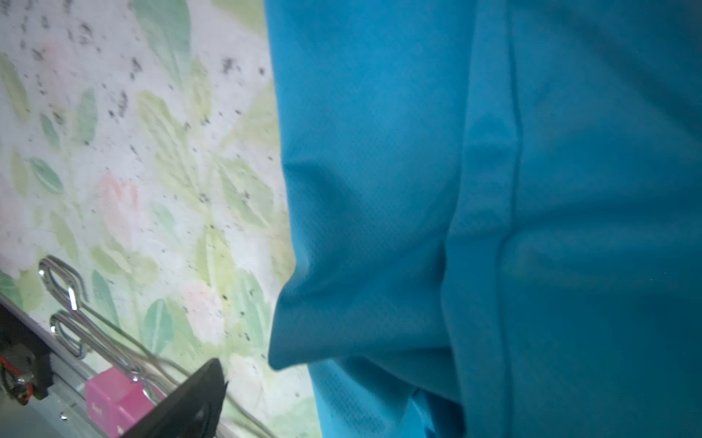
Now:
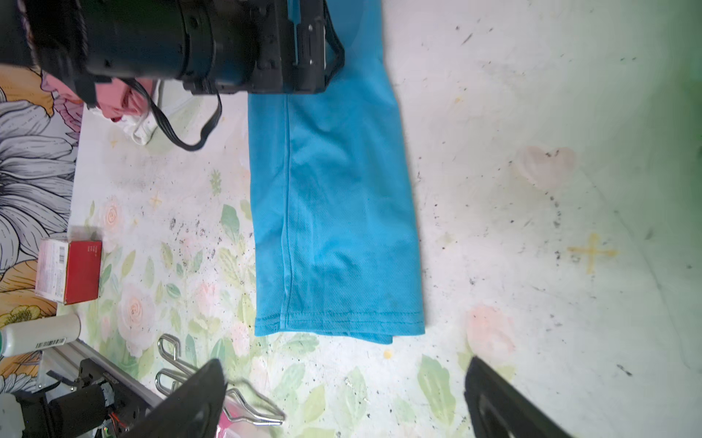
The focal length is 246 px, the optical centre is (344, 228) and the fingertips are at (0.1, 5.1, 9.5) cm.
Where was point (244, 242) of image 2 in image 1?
[206, 88]
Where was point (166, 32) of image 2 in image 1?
out of view
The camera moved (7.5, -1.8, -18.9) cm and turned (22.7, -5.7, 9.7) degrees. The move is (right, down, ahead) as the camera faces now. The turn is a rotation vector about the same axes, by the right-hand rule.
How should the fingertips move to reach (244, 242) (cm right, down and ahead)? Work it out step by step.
Same point in image 1: (206, 88)
Lens distortion: small, but non-square pixels can throw off triangulation
Estimated depth: about 31.7 cm
Right of the camera: about -13.0 cm
Down from the camera: about 1.7 cm
From the fingertips = (right, down, depth) - fingertips = (-13.0, 1.7, 31.7) - (0.1, 5.1, 9.5) = (-13.1, -3.4, 22.2) cm
Between the fingers? no
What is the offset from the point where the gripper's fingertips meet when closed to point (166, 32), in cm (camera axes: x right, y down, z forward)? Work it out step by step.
Same point in image 1: out of view, so can't triangulate
Estimated depth: about 14.2 cm
Right of the camera: about -10.3 cm
Down from the camera: about -10.6 cm
From the fingertips = (right, down, depth) - fingertips = (-10.3, -10.6, 14.2) - (0.1, 5.1, 9.5) = (-10.4, -15.7, 4.7) cm
Between the fingers? no
